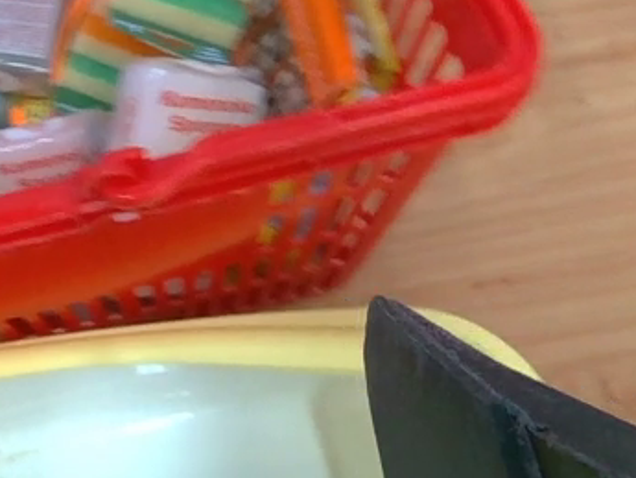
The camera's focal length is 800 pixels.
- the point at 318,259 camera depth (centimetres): 41.7
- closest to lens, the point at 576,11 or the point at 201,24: point at 201,24
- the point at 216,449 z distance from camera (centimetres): 44.7
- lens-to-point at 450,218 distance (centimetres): 52.2
